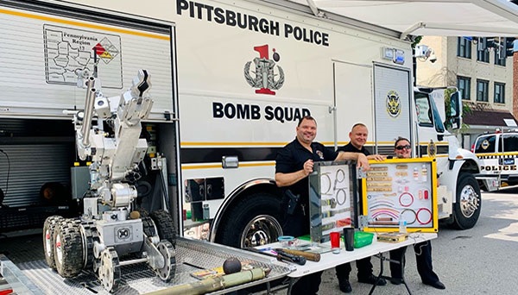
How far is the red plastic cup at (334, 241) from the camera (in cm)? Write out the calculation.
Edges: (334, 231), (336, 248)
Real span: about 13.5 cm
Apparent span = sqrt((336 - 334)^2 + (248 - 231)^2) = 17 px
Focal length: about 480 px
Depth = focal length * real span / apparent span = 480 * 13.5 / 17 = 381.2 cm
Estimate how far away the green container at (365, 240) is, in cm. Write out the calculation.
Edges: (353, 239), (373, 239)
Real span: about 15.7 cm
Apparent span = 373 - 353 = 20 px
Depth = focal length * real span / apparent span = 480 * 15.7 / 20 = 376.8 cm
